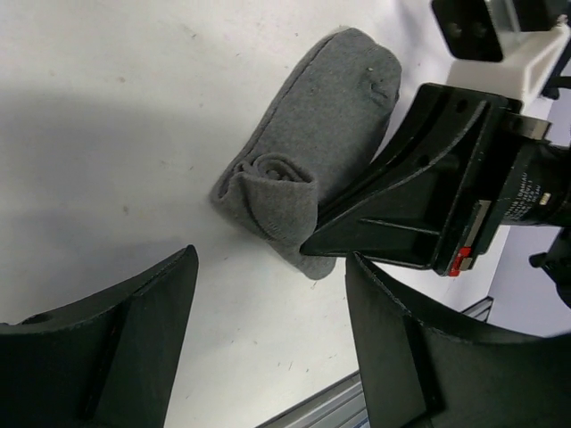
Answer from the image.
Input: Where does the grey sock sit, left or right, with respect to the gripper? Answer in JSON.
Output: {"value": "right"}
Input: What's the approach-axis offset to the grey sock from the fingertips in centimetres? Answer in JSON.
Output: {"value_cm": 8.0}
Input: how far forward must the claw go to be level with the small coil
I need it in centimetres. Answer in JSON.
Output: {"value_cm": 3.1}
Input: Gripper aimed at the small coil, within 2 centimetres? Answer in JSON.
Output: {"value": true}
